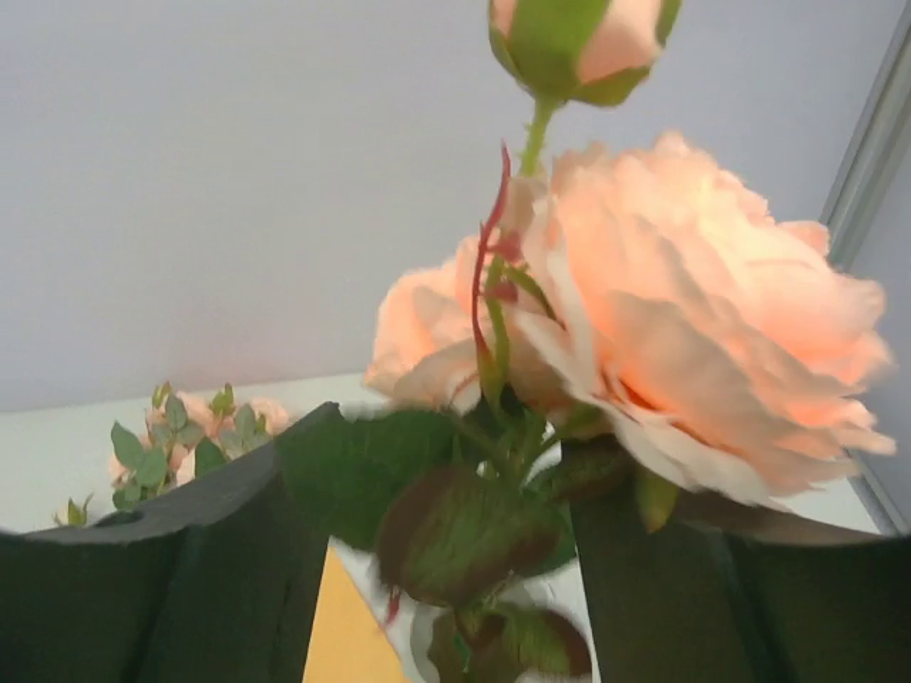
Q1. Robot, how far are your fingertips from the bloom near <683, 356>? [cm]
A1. 7.4 cm

